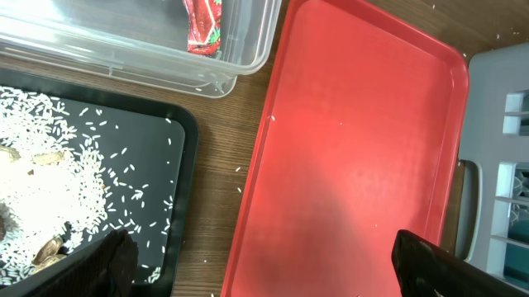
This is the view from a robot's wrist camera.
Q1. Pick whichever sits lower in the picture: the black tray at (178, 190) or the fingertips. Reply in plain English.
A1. The fingertips are lower in the picture.

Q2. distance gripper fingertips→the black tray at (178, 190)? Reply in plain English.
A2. 7.6 inches from the fingertips.

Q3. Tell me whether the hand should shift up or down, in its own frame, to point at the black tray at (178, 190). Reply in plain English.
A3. You'd move down.

